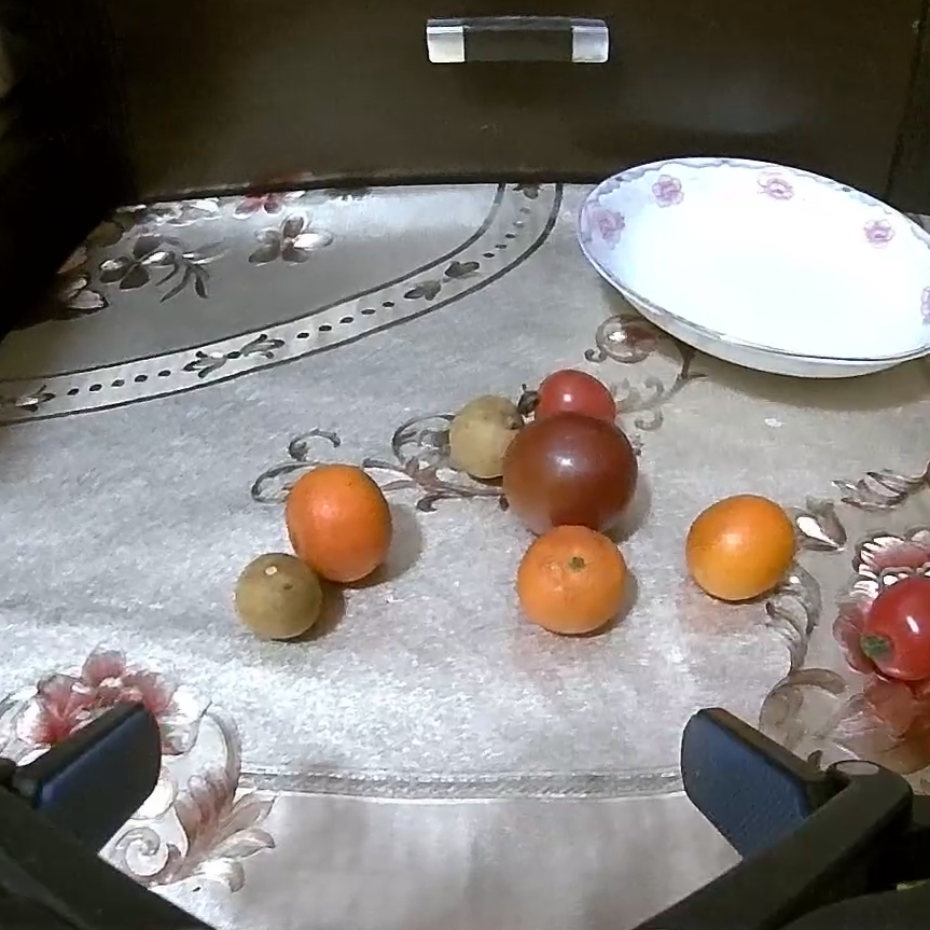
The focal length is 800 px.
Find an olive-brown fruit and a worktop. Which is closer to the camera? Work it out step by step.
Olive-brown fruit: at (277, 596), depth ~ 21.9 cm
Worktop: at (222, 283), depth ~ 37.2 cm
Depths: 21.9 < 37.2
Answer: olive-brown fruit
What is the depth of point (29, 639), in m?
0.233
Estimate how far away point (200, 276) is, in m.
0.379
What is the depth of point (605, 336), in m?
0.326
